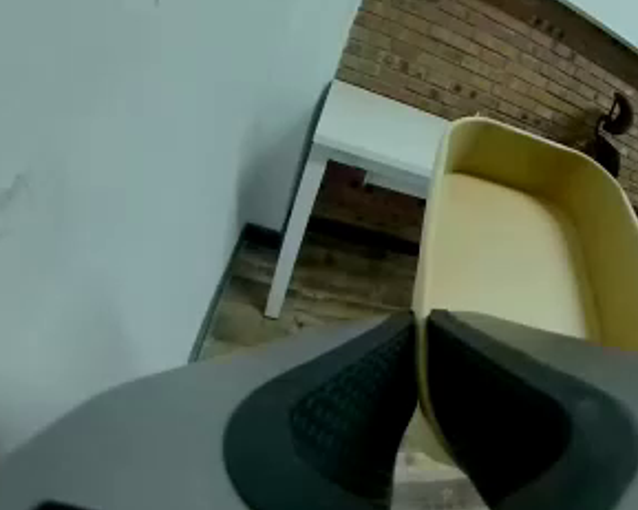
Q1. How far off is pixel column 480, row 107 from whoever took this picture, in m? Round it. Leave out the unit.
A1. 1.23

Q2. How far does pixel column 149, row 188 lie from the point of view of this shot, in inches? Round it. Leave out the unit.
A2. 18

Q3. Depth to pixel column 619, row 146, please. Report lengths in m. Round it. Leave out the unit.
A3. 1.24

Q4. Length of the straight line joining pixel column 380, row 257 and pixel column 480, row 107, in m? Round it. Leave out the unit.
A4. 0.90

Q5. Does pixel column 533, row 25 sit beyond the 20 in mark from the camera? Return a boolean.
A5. True

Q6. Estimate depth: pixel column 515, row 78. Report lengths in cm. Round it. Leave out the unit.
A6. 111

